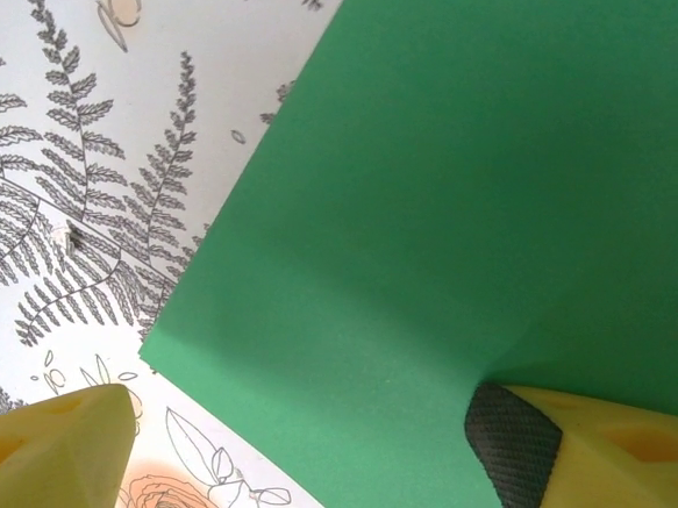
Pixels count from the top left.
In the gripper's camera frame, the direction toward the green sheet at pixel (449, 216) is up.
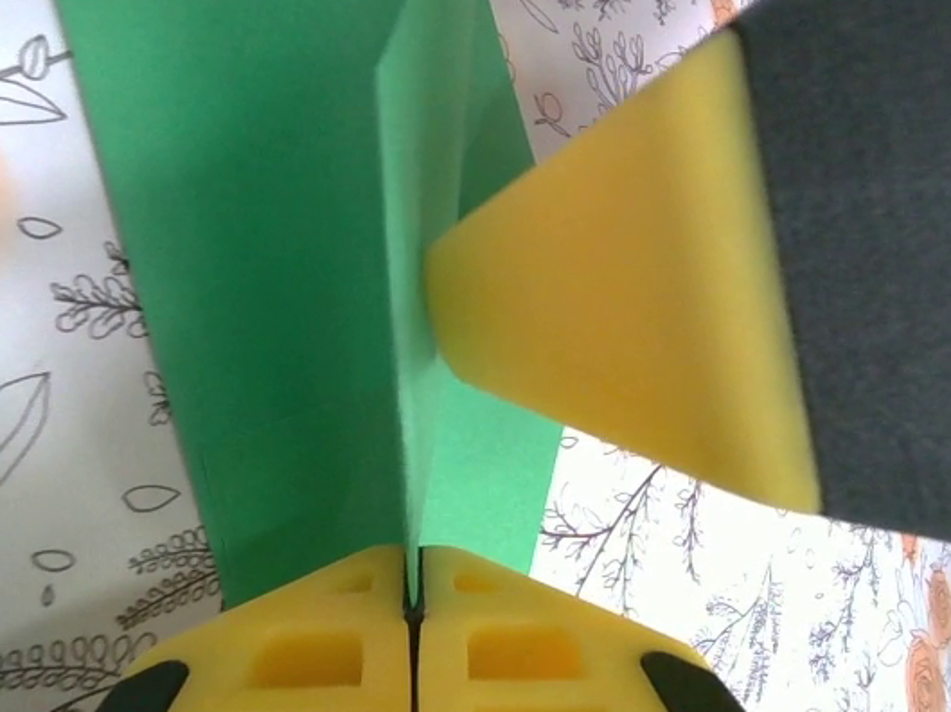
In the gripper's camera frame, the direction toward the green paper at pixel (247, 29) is up.
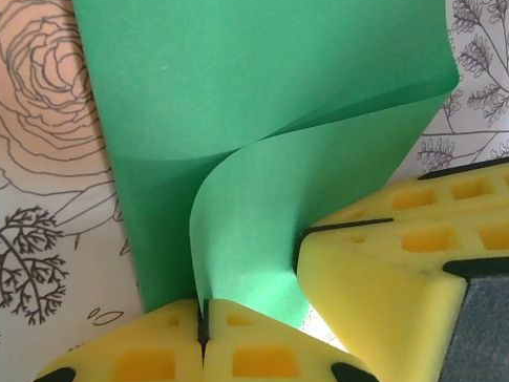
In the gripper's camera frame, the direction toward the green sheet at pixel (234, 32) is up.
